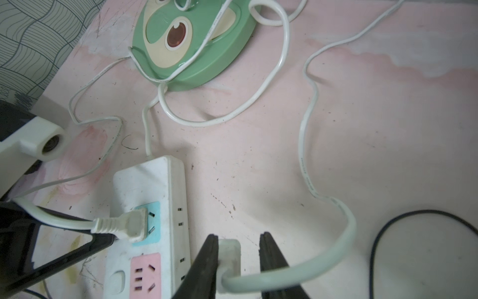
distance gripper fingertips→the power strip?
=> 10.8 centimeters.
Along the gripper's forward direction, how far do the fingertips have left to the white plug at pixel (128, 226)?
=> 4.1 centimeters.
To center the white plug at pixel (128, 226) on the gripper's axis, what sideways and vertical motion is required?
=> Left 9.7 centimeters, down 3.8 centimeters.
